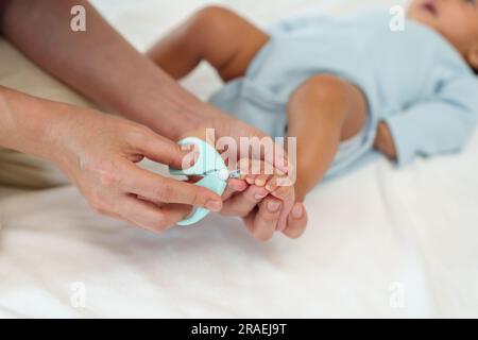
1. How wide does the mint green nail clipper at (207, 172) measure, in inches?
About 2.2 inches.
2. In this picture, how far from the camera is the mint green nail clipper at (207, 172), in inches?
It's about 27.0 inches away.
